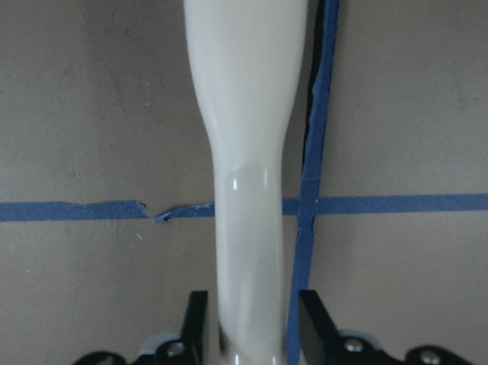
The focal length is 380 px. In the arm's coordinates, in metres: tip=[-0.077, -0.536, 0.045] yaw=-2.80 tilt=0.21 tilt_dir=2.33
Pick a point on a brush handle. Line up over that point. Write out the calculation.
Brush handle: pixel (246, 21)
Going straight down, the gripper lands at: (254, 316)
Offset right in the picture ≈ -0.005 m
Offset up in the picture ≈ 0.113 m
Picture right, in the arm's axes = (cos(yaw), sin(yaw)) = (cos(-2.80), sin(-2.80)) = (-0.942, -0.335)
Picture up, in the arm's axes = (-sin(yaw), cos(yaw)) = (0.335, -0.942)
Move = offset right * picture right + offset up * picture up = -0.005 * (-0.942, -0.335) + 0.113 * (0.335, -0.942) = (0.043, -0.105) m
Target = tip + move = (-0.077, -0.536) + (0.043, -0.105) = (-0.034, -0.641) m
Length of the move = sqrt(0.043^2 + (-0.105)^2) = 0.113 m
Lined up already (within 0.02 m)? 0.113 >= 0.02, so no
